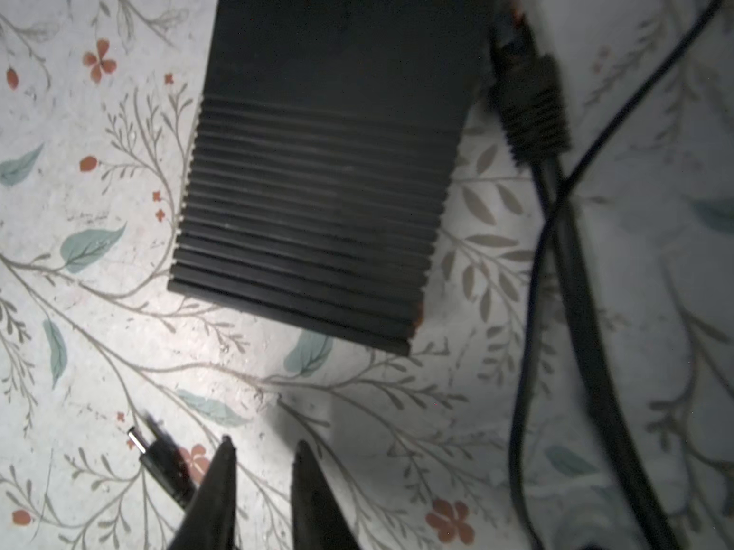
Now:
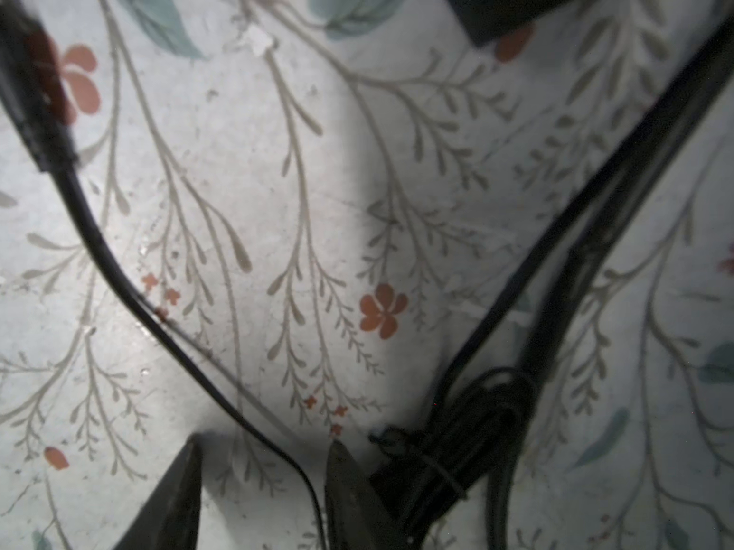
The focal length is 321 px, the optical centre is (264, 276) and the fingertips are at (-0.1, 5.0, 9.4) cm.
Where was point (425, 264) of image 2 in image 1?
[459, 471]
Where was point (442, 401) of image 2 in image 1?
out of view
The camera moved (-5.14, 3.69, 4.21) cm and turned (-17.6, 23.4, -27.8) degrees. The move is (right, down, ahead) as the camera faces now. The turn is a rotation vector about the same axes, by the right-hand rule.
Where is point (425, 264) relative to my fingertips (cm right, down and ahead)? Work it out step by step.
Match in image 1: (459, 471)
Lens distortion: small
Corrected for the turn = (459, 471) rotated by (17.6, -23.4, 27.8) degrees = (233, 370)
Shift in x = 233 - 425 = -192 px
Pixels from centre = 233 - 264 = -31 px
Depth = (focal length × move right - pixels from centre × move ahead) / shift = (321 × (-5.14) - (-31) × 4.21) / (-192) = (-1649.94 - (-130.51)) / (-192) = -1519.43 / (-192) = 7.9 cm
Right of the camera = (x - centre x) × depth / focal length = (425 - 264) × 7.9 / 321 = 4.0 cm
Down from the camera = (y - centre y) × depth / focal length = (264 - 276) × 7.9 / 321 = -0.3 cm
Offset = (right, down, depth) - fingertips = (4.0, -0.3, 7.9) - (-0.1, 5.0, 9.4) = (4.1, -5.3, -1.5) cm
Is that point where the fingertips would close? no
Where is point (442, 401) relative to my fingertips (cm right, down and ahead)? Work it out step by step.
Match in image 1: out of view, so can't triangulate
Estimated depth ≈ 9.6 cm
Right of the camera ≈ 5.3 cm
Down from the camera ≈ 3.5 cm
Offset = (right, down, depth) - fingertips = (5.3, 3.5, 9.6) - (-0.1, 5.0, 9.4) = (5.4, -1.5, 0.2) cm
Is that point where the fingertips would close? no
